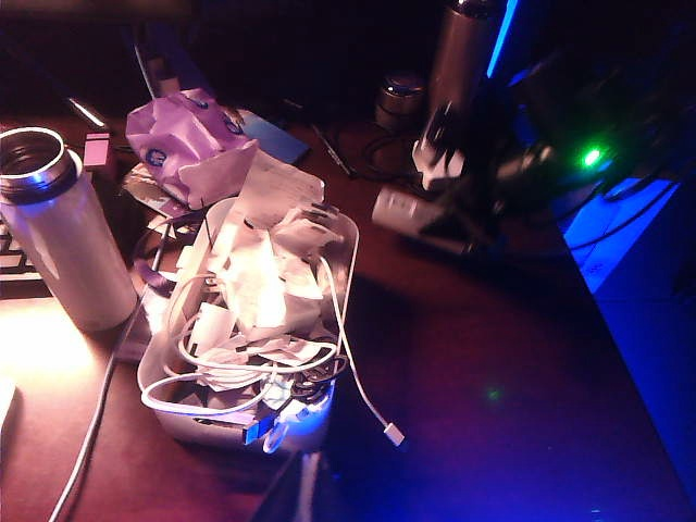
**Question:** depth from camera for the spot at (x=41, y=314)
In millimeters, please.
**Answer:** 496 mm

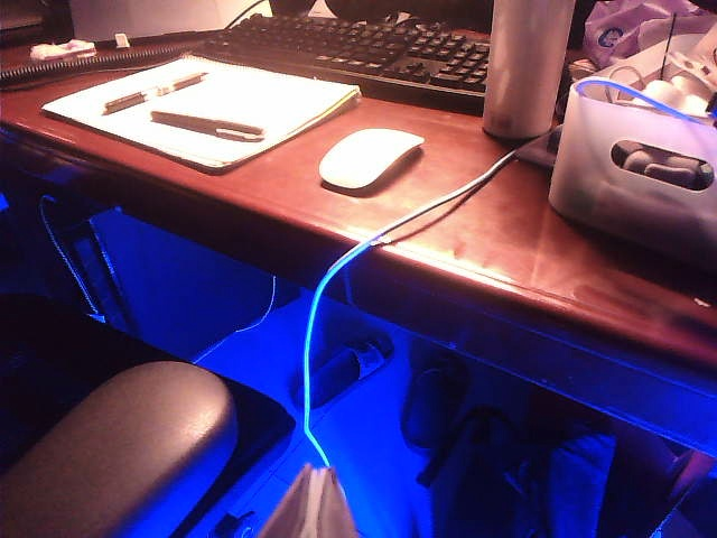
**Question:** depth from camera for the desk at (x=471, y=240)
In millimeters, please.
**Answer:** 349 mm

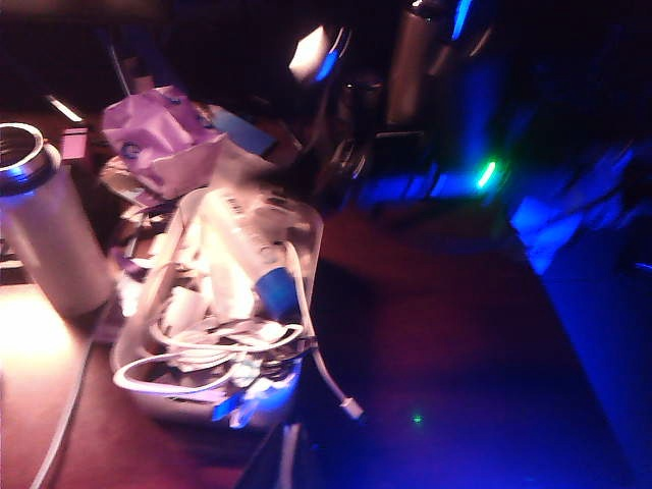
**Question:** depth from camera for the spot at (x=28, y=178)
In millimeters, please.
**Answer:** 352 mm

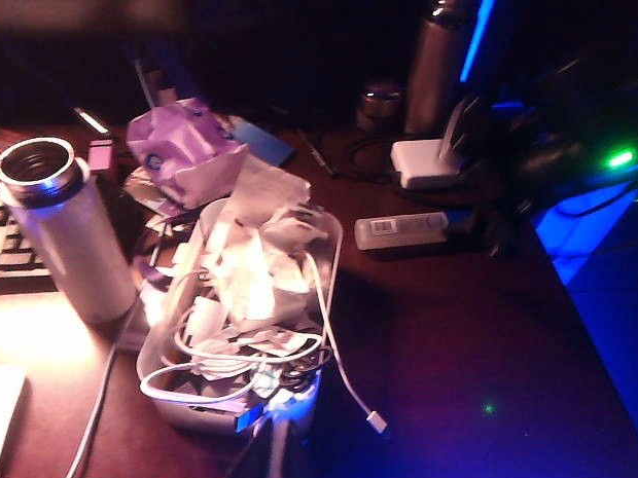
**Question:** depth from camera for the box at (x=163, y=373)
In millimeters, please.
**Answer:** 399 mm

